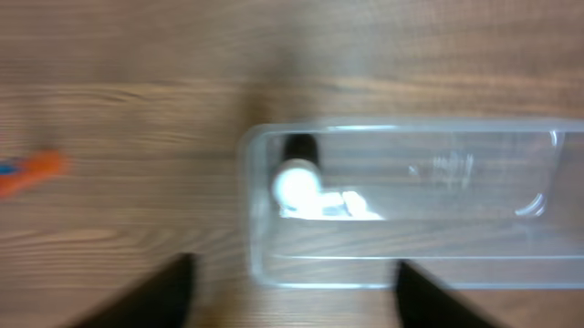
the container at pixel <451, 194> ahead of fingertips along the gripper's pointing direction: 20 cm
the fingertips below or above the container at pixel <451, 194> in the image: below
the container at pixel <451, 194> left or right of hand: right
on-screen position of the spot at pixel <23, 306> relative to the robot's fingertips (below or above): below
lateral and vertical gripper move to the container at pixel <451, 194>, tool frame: 17 cm right, then 9 cm down
